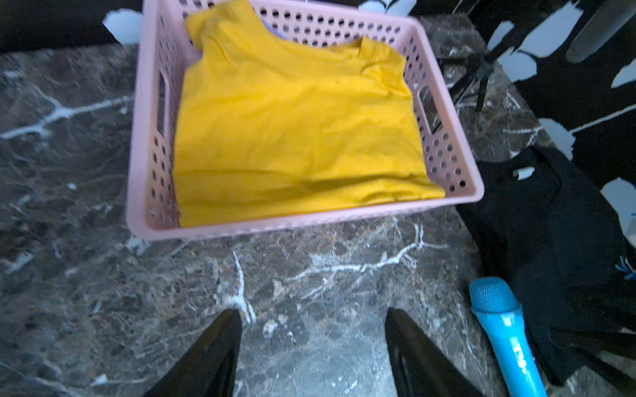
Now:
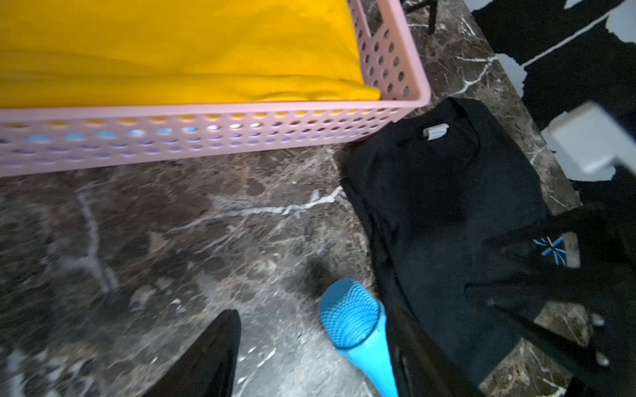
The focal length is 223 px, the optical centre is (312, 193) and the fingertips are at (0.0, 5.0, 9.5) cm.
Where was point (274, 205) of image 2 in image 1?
[354, 264]
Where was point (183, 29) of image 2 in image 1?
[306, 146]
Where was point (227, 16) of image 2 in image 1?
[332, 132]
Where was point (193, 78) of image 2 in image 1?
[326, 192]
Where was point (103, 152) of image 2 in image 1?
[257, 228]
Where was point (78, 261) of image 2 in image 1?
[233, 298]
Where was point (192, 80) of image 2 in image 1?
[325, 194]
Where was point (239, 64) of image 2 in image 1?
[343, 169]
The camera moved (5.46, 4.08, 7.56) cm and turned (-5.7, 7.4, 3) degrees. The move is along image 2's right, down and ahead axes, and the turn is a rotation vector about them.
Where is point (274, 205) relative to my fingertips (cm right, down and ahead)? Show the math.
Same point in image 1: (354, 264)
Lens distortion: small
Without the rotation = (354, 264) rotated by (5.7, -7.4, -3) degrees = (327, 238)
Disparity in x = 327 - 274 = 53 px
Pixels from centre = 327 - 312 = 15 px
Depth = (focal length · move right - pixels from centre · move ahead) / disparity = (223 · 5.46 - 15 · 7.56) / 53 = (1217.58 - 113.4) / 53 = 1104.18 / 53 = 20.8 cm
Right of the camera = (x - centre x) · depth / focal length = (274 - 312) · 20.8 / 223 = -3.5 cm
Down from the camera = (y - centre y) · depth / focal length = (205 - 193) · 20.8 / 223 = 1.1 cm
Offset = (right, down, depth) - fingertips = (-3.5, 1.1, 20.8) - (0.0, 5.0, 9.5) = (-3.5, -3.9, 11.3) cm
Would the fingertips close on that exact spot? no
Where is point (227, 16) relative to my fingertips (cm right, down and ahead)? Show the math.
Same point in image 1: (332, 132)
Lens distortion: small
Without the rotation = (332, 132) rotated by (5.7, -7.4, -3) degrees = (299, 107)
Disparity in y = 107 - 16 = 91 px
Pixels from centre = 107 - 193 = -86 px
Depth = (focal length · move down - pixels from centre · move ahead) / disparity = (223 · 4.08 - (-86) · 7.56) / 91 = (909.84 - (-650.16)) / 91 = 1560 / 91 = 17.1 cm
Right of the camera ≈ -6.6 cm
Down from the camera ≈ -12.8 cm
Offset = (right, down, depth) - fingertips = (-6.6, -12.8, 17.1) - (0.0, 5.0, 9.5) = (-6.6, -17.8, 7.6) cm
Would the fingertips close on that exact spot? no
